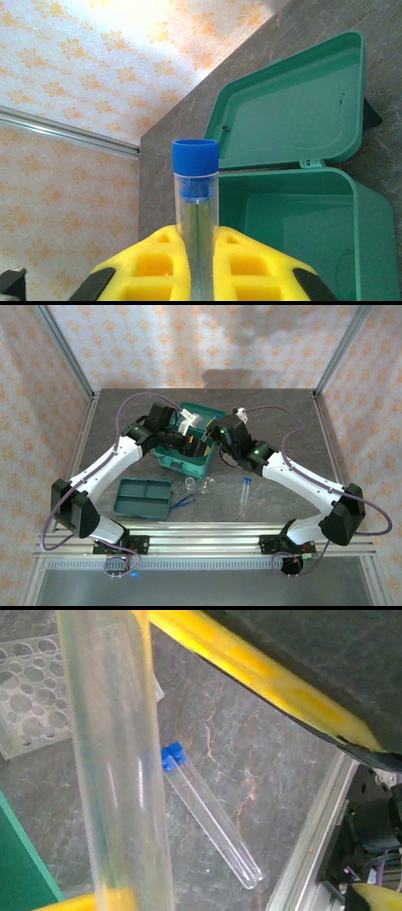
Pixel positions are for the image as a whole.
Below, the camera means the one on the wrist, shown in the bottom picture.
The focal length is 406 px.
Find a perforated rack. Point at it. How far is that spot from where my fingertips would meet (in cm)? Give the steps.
Where the fingertips would meet: at (237, 905), depth ~ 9.4 cm
Perforated rack: at (22, 693), depth ~ 29.6 cm
Forward = object depth - fingertip depth = 29.6 - 9.4 = 20.2 cm
Right of the fingertips ~ -15.6 cm
Down from the fingertips ~ -8.0 cm
Total distance = sqrt(forward**2 + right**2 + down**2) = sqrt(20.2**2 + (-15.6)**2 + (-8.0)**2) = 26.7 cm
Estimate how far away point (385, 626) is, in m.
0.042
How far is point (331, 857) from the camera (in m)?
0.468
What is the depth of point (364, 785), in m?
0.557
